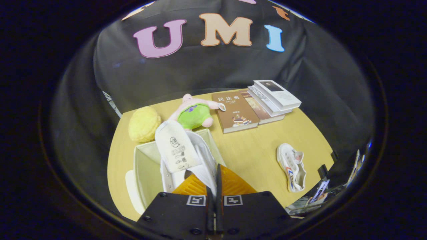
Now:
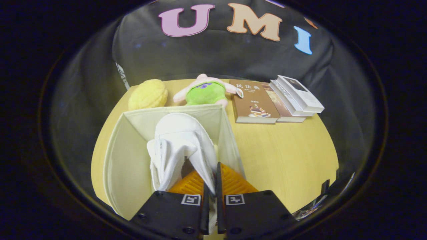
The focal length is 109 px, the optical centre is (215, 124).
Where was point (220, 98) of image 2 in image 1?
[206, 117]
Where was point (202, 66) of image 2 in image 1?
[185, 83]
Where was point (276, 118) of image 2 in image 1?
[257, 123]
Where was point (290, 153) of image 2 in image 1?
[276, 150]
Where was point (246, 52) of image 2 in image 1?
[221, 63]
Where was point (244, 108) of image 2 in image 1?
[227, 120]
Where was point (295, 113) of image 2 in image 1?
[274, 114]
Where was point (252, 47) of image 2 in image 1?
[227, 56]
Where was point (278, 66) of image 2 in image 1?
[254, 70]
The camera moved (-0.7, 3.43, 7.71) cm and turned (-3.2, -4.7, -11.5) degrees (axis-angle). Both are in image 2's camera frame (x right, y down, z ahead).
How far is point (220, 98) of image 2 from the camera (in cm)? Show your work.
Match in image 1: (206, 117)
Lens distortion: too large to triangulate
Depth by eye ≈ 32.3 cm
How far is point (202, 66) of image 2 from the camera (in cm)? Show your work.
Match in image 1: (185, 83)
Lens distortion: too large to triangulate
Depth by eye ≈ 60.4 cm
